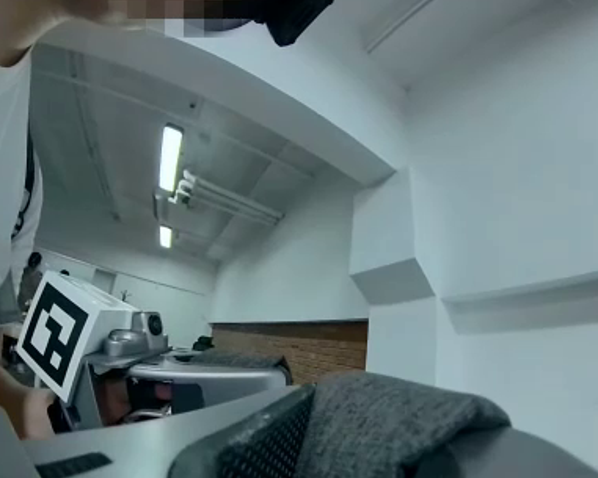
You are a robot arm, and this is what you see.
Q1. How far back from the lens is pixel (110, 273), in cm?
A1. About 582.6 cm

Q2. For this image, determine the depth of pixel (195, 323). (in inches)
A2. About 257.7 in

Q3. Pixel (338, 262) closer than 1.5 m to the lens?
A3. No

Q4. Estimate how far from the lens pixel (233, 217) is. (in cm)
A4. About 444.5 cm

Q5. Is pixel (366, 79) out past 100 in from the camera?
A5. No

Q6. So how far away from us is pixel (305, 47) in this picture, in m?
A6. About 1.210 m

